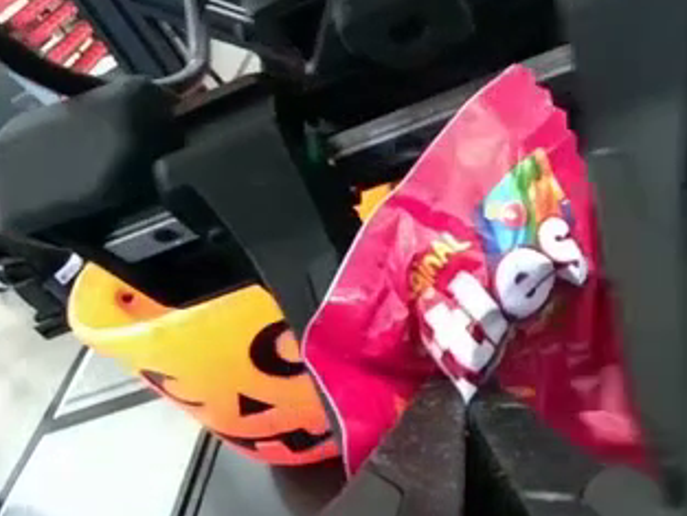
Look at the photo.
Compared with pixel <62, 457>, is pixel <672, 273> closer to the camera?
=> Yep
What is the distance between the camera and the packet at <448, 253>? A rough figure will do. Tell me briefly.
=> Depth: 4 in.
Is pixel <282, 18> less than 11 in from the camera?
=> Yep
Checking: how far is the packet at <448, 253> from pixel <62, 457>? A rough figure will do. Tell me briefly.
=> roughly 87 in
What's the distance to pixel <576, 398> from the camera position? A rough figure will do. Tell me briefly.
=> Roughly 5 in.
